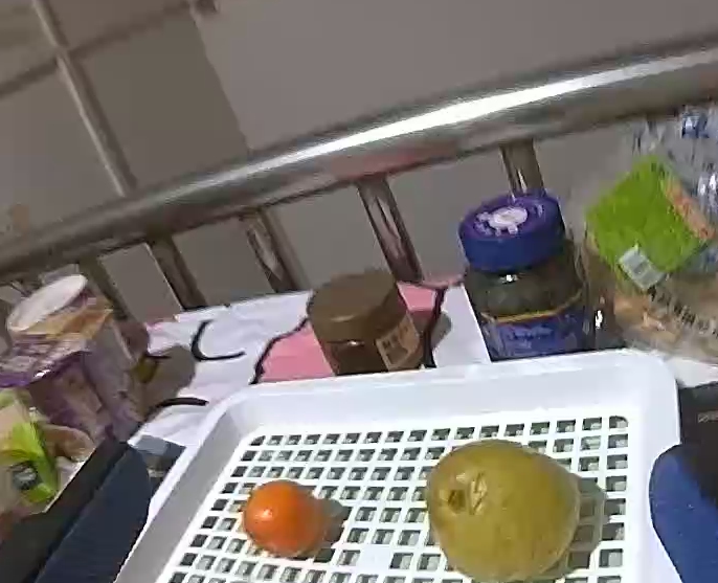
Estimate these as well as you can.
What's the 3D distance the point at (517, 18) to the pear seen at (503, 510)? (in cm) They're about 143.5 cm apart.
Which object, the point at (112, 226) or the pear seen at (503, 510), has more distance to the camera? The point at (112, 226) sits farther back.
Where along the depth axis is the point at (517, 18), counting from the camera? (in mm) I'd say 1429 mm.
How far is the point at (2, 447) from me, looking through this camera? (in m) That's 0.505 m.
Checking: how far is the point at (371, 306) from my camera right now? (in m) Depth: 0.457 m.
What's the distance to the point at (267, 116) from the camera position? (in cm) Roughly 180.5 cm from the viewpoint.
